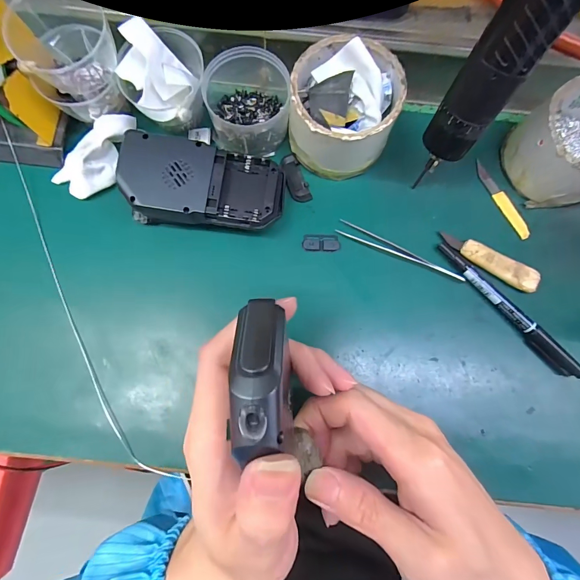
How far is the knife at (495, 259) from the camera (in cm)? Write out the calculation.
Edges: (439, 234), (539, 283)
Physical size across the line of sight ≈ 8.9 cm
Size in pixels = √((539 − 439)² + (283 − 234)²) = 111 px
Focal length ≈ 340 px
Distance = focal length × physical size / size in pixels = 340 × 8.9 / 111 = 27.3 cm
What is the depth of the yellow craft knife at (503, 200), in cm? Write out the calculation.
Edges: (476, 163), (528, 237)
Physical size across the line of sight ≈ 7.6 cm
Size in pixels = √((528 − 476)² + (237 − 163)²) = 90 px
Distance = focal length × physical size / size in pixels = 340 × 7.6 / 90 = 28.7 cm
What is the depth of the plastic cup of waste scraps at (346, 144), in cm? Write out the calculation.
Edges: (346, 34), (346, 179)
Physical size across the line of sight ≈ 11.1 cm
Size in pixels = 179 − 34 = 145 px
Distance = focal length × physical size / size in pixels = 340 × 11.1 / 145 = 26.0 cm
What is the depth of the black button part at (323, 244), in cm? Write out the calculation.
Edges: (302, 242), (340, 243)
Physical size across the line of sight ≈ 3.1 cm
Size in pixels = √((340 − 302)² + (243 − 242)²) = 38 px
Distance = focal length × physical size / size in pixels = 340 × 3.1 / 38 = 27.7 cm
